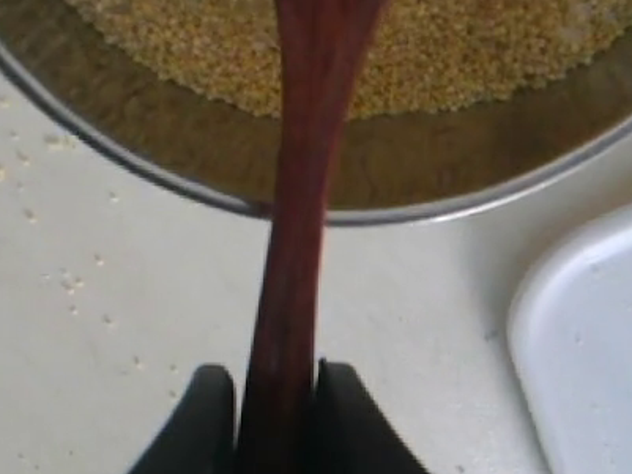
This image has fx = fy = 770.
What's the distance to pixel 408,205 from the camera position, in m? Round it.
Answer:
About 0.13 m
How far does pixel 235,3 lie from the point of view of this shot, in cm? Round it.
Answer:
About 14 cm
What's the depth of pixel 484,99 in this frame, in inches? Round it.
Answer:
About 6 in
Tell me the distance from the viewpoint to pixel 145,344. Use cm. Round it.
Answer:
About 21 cm
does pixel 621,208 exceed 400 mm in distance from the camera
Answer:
No
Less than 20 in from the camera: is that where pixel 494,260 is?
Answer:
Yes
